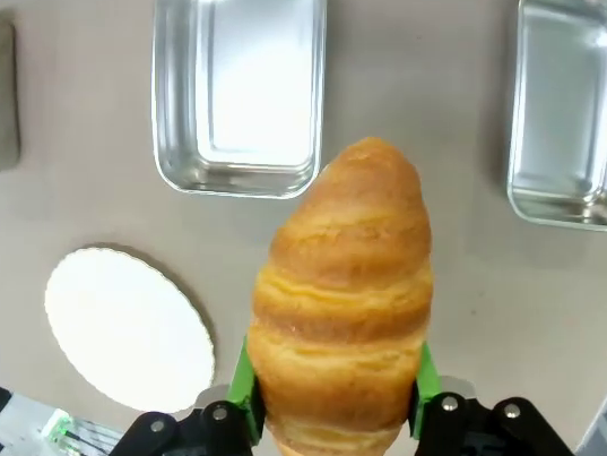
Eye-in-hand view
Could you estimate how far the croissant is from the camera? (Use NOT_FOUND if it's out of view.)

approx. 10.1 centimetres

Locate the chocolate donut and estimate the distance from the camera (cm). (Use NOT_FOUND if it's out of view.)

NOT_FOUND

